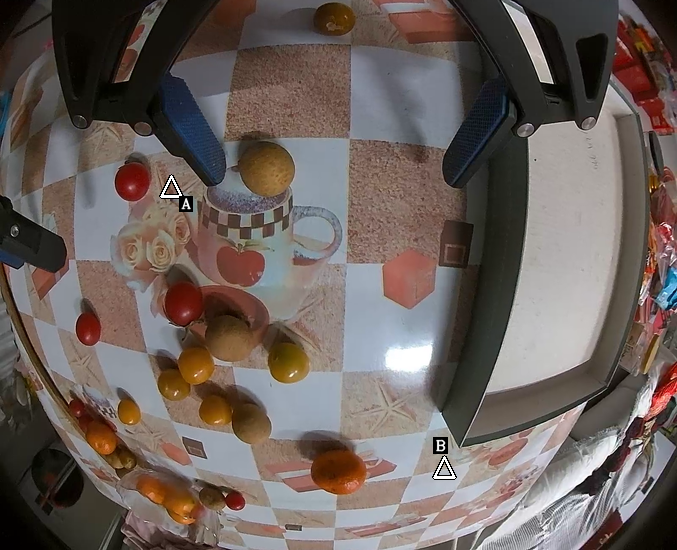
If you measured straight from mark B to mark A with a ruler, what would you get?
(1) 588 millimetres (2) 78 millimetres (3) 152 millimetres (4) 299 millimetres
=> 4
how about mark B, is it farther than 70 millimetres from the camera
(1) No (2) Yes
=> 2
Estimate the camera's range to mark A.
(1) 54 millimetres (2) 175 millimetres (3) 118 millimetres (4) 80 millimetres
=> 3
